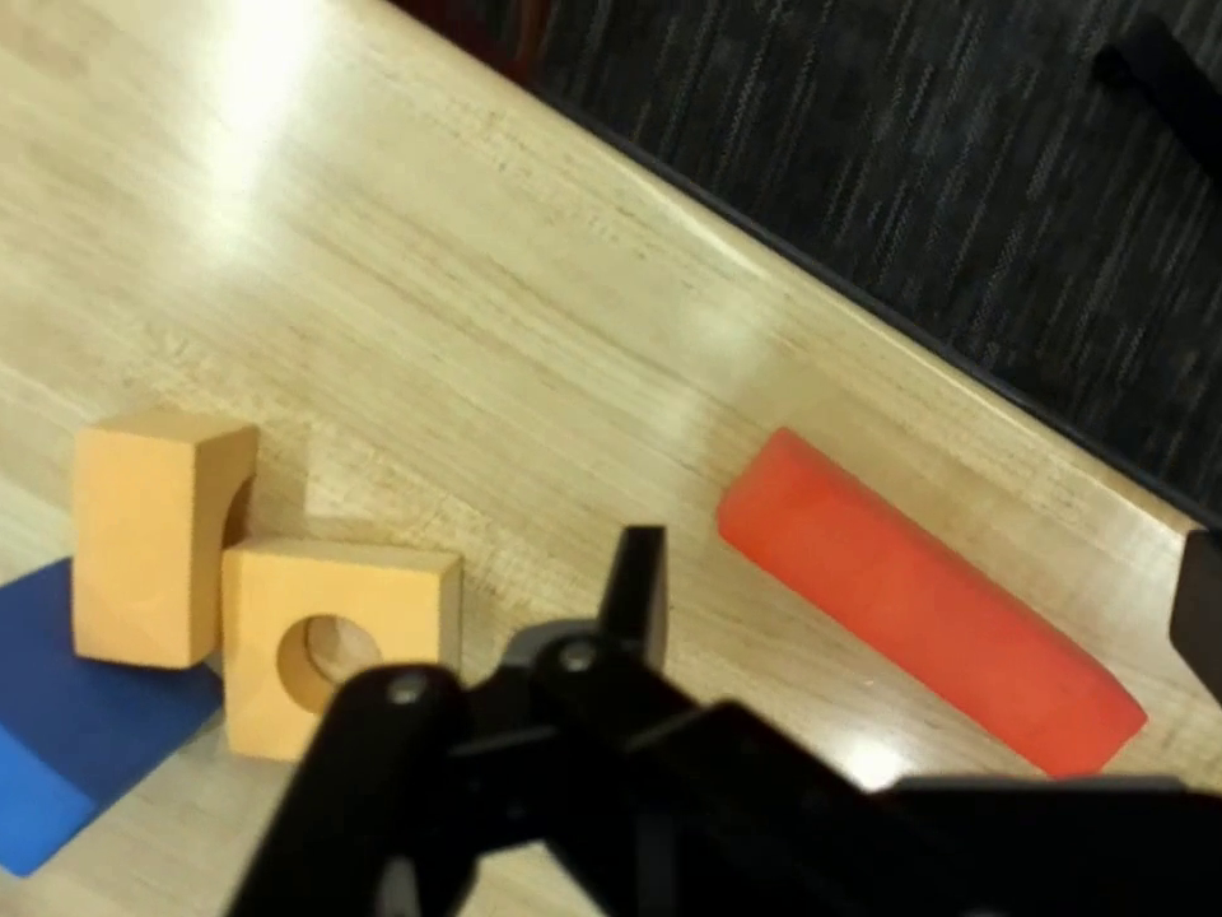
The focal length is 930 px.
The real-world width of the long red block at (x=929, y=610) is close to 0.04 m.
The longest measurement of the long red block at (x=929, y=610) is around 0.15 m.
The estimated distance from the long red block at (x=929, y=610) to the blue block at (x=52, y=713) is 0.27 m.
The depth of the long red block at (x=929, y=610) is 0.30 m.
